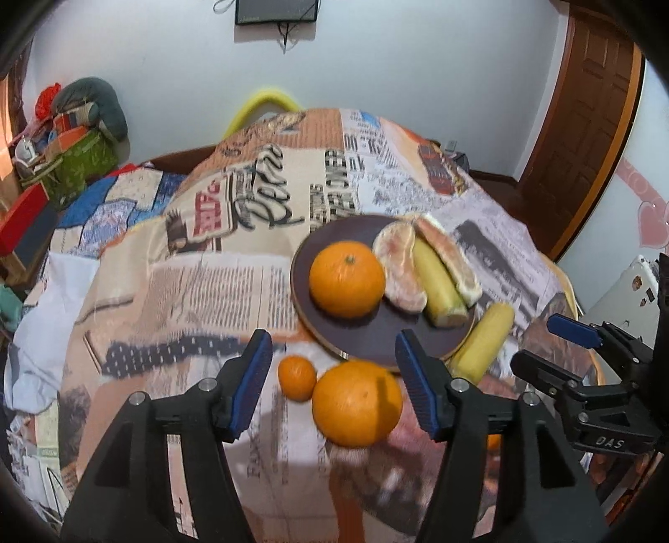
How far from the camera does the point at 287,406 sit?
0.559ft

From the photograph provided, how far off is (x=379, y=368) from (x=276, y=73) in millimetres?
1431

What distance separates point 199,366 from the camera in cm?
17.2

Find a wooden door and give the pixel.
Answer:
(586,138)

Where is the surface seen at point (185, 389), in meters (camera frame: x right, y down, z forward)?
(-0.116, 0.092, 0.158)

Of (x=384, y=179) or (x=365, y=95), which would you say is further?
(x=365, y=95)

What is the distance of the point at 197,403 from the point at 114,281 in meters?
0.297

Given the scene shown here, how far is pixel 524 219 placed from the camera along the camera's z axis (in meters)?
1.578

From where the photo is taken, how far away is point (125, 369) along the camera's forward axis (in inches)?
6.75

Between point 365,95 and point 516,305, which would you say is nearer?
point 516,305

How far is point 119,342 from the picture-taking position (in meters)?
0.189

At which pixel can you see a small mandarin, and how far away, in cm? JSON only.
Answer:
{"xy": [297, 377], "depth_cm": 16.4}

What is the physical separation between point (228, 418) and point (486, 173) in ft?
7.727

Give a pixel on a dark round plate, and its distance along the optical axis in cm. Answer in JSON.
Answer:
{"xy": [376, 334], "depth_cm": 22.4}

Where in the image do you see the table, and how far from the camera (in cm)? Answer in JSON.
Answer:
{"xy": [209, 259], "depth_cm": 24.9}

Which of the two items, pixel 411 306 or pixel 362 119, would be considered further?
pixel 362 119

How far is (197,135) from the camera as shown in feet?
3.827

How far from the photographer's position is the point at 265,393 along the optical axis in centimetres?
17.4

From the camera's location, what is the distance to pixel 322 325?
0.215 metres

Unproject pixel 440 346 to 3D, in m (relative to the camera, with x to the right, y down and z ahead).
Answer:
(0.095, 0.070, 0.213)

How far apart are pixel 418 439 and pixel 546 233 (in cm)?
213.2
